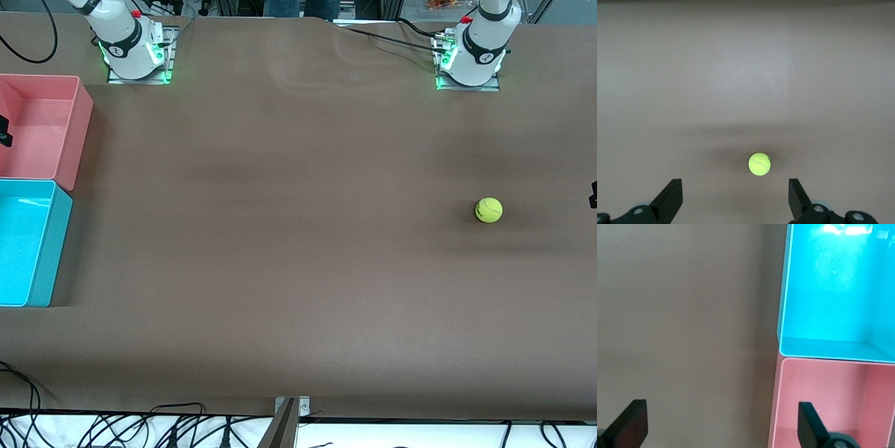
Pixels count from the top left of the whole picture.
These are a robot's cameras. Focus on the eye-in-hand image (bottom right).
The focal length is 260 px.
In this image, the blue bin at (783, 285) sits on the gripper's right.
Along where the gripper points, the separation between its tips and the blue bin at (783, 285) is 355 mm.
